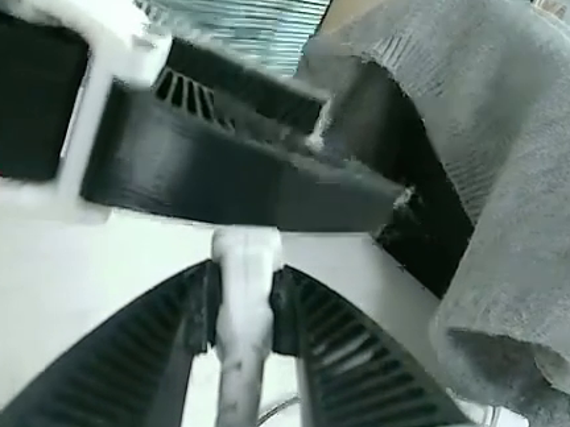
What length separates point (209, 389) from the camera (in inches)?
15.62

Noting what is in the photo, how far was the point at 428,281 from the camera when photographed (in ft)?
1.942

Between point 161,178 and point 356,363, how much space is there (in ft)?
0.196

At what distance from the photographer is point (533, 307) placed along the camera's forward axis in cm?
39.1

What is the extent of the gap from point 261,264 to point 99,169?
4.0 cm

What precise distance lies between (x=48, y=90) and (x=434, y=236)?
498mm

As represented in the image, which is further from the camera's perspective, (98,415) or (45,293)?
(45,293)

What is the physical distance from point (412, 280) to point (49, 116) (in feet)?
1.733

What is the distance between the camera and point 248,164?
5.63 inches

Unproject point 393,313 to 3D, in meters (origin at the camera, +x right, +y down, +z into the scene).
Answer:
(0.097, 0.089, 0.553)

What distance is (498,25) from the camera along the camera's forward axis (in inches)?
16.88

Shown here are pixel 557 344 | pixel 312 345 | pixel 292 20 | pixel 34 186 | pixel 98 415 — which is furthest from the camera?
pixel 292 20

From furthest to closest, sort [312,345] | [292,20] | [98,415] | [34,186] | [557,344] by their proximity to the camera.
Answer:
[292,20] → [557,344] → [34,186] → [312,345] → [98,415]

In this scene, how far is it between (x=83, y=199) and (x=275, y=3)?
6.998ft

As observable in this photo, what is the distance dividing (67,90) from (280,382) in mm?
344

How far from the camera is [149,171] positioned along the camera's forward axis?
0.130 m

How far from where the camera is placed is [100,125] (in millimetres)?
122

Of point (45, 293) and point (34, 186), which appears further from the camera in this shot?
point (45, 293)

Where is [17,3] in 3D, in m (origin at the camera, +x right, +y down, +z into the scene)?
(-0.051, -0.040, 0.110)

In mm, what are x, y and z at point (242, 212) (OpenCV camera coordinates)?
(-11, 0, 147)

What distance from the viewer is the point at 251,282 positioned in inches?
5.00

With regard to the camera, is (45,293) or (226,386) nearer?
(226,386)

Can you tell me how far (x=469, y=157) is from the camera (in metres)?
0.452
